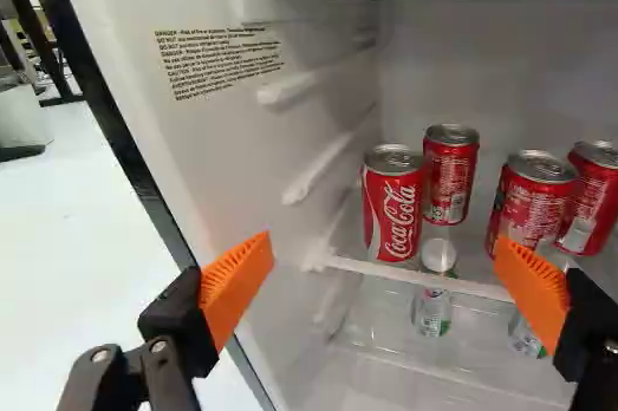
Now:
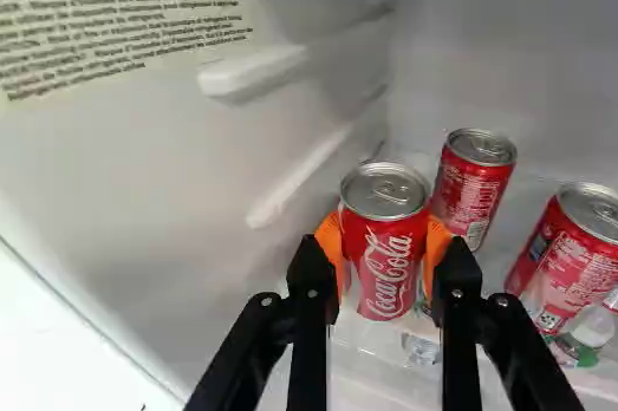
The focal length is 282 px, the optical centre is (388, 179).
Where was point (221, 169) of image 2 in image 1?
[268, 155]
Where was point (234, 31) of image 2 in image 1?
[274, 64]
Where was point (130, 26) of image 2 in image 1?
[225, 63]
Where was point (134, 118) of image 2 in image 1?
[226, 115]
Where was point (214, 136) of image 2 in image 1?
[264, 131]
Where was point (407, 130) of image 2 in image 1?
[398, 139]
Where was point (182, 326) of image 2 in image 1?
hidden
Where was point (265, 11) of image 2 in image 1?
[291, 50]
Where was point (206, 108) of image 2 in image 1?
[260, 112]
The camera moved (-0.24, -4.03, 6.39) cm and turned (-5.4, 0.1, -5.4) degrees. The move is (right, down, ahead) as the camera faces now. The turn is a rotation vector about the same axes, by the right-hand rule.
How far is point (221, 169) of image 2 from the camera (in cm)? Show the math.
In image 1: (268, 155)
Lens distortion: small
Corrected for the turn = (268, 155) rotated by (5.4, -0.1, 5.4) degrees = (270, 116)
Parallax in y = 116 - 169 = -53 px
Pixels from centre = 116 - 179 = -63 px
Depth = (focal length · move down - pixels from centre · move ahead) / parallax = (282 · (-4.03) - (-63) · 6.39) / (-53) = (-1136.46 - (-402.57)) / (-53) = -733.89 / (-53) = 13.8 cm
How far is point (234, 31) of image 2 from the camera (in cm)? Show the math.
In image 1: (274, 64)
Lens distortion: small
Corrected for the turn = (274, 64) rotated by (5.4, -0.1, 5.4) degrees = (281, 21)
Parallax in x = 281 - 234 = 47 px
Pixels from centre = 281 - 388 = -107 px
Depth = (focal length · move right - pixels from centre · move ahead) / parallax = (282 · (-0.24) - (-107) · 6.39) / 47 = (-67.68 - (-683.73)) / 47 = 616.05 / 47 = 13.1 cm
